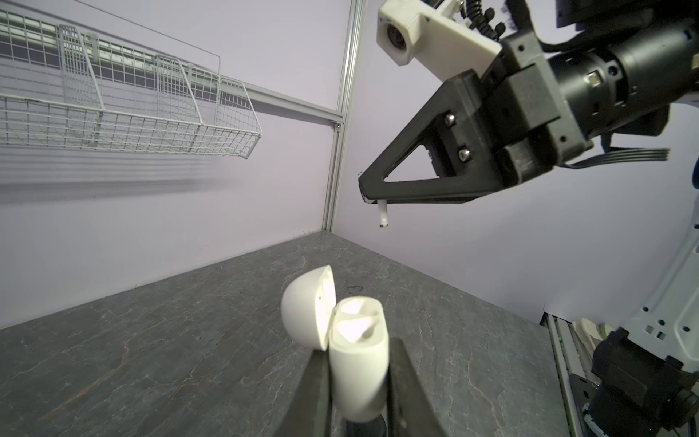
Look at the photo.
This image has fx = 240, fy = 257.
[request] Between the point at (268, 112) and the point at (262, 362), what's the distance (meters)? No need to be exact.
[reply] A string stretched from the point at (268, 112) to the point at (262, 362) would measure 0.55 m.
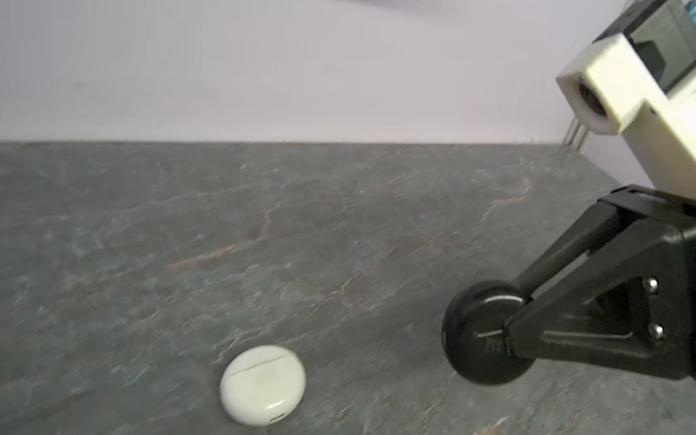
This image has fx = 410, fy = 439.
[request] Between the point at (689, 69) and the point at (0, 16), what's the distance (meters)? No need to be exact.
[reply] A string stretched from the point at (689, 69) to the point at (0, 16) would measure 0.54 m.
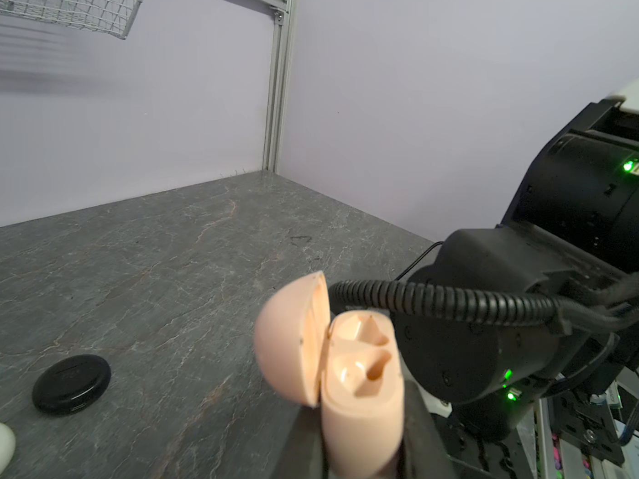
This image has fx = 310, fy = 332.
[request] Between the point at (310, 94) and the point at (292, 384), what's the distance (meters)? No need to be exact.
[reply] A string stretched from the point at (310, 94) to the point at (292, 384) would measure 0.83 m.
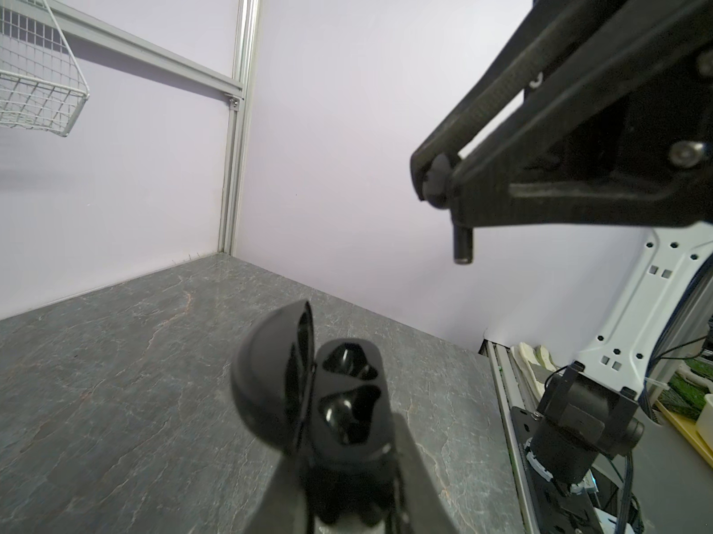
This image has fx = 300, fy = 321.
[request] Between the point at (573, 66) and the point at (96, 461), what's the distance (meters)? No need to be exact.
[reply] A string stretched from the point at (573, 66) to the point at (96, 461) would measure 0.42 m.
